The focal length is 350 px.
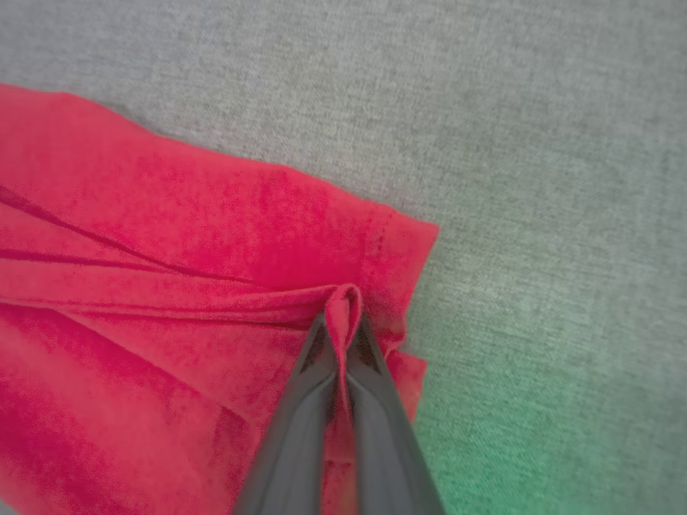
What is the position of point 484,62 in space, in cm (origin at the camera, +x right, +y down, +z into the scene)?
(4.4, -6.0, 10.9)

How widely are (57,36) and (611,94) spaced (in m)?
0.189

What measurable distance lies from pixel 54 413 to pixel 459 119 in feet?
0.488

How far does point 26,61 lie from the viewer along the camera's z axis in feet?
0.398

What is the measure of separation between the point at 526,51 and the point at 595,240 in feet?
0.202

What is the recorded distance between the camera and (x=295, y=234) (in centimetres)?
9.6

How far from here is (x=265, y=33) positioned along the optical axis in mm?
115

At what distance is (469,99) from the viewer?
0.352 ft

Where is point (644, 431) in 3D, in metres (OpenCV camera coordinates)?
(0.080, 0.046, 0.093)

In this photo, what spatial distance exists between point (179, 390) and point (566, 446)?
106 millimetres

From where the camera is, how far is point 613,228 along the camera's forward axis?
100mm

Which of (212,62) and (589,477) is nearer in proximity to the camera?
(589,477)

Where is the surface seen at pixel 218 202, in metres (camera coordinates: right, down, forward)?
(-0.035, -0.016, 0.099)

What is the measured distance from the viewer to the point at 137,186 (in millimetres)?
101

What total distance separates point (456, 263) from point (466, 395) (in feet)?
0.119

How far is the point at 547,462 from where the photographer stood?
9.4 cm

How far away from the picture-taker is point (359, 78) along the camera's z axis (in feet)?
0.361

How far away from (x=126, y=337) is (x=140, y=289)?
1.5 cm

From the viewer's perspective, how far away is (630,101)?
105 millimetres
